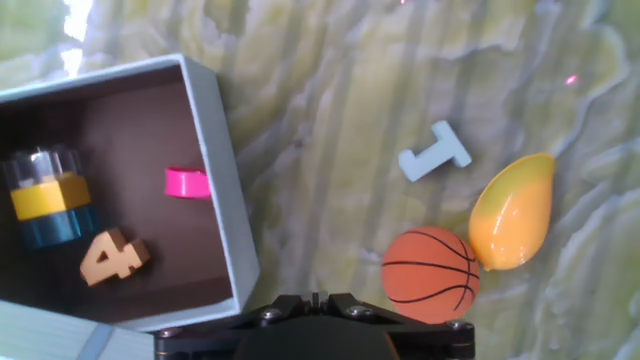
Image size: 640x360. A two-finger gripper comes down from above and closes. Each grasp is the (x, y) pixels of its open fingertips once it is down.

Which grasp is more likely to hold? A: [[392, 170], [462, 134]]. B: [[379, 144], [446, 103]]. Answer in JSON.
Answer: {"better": "A", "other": "slips"}

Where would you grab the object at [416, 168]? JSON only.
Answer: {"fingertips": [[411, 128], [444, 181]]}

